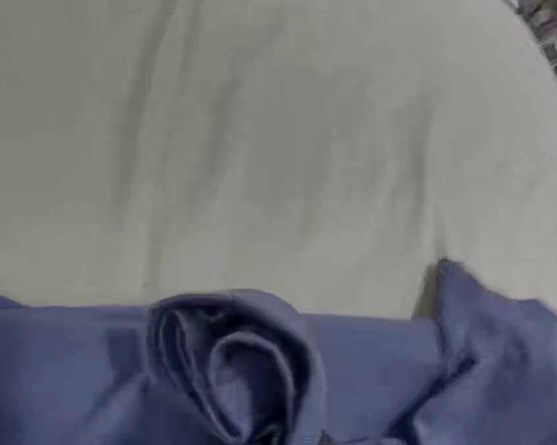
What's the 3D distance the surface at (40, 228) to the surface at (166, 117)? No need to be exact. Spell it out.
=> seven centimetres
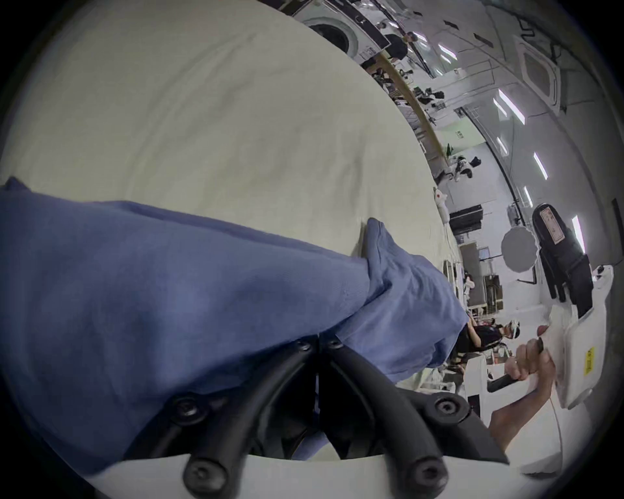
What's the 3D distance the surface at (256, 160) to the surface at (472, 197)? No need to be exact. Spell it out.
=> five hundred seventeen centimetres
